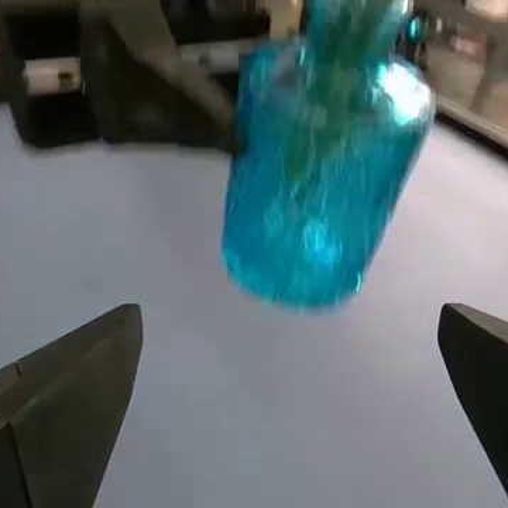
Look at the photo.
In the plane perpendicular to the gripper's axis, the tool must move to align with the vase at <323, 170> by 0.9 cm right and 2.9 cm up.
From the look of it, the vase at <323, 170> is 14.0 cm from the camera.
